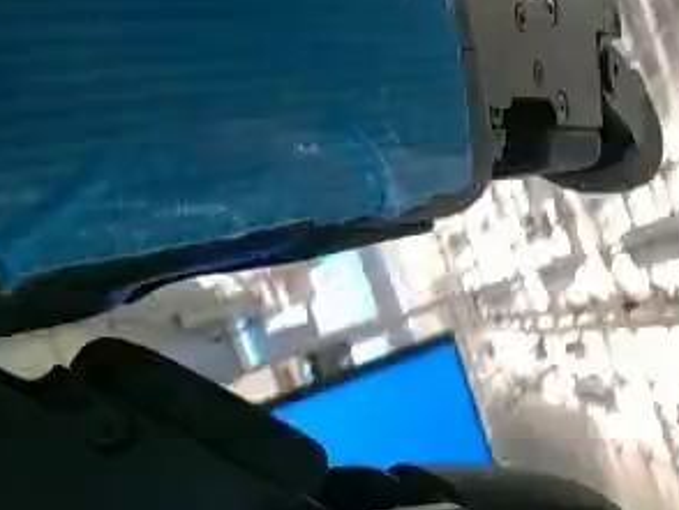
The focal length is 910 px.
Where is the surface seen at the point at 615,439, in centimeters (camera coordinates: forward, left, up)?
(539.8, -171.0, -114.2)

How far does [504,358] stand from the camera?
19.003 feet

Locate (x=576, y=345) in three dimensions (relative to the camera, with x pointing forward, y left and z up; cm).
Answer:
(558.2, -149.1, -56.1)

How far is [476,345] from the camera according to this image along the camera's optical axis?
19.022 feet

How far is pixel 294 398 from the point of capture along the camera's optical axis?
4.327ft

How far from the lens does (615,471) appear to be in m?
5.538

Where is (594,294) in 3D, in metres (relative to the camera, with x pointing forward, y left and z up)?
(5.247, -1.508, -0.224)

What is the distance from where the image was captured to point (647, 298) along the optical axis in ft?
15.502

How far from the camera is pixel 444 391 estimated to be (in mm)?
1348

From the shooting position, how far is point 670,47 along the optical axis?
4.014 meters

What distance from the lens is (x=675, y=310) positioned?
14.809 ft

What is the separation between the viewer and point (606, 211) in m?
5.011
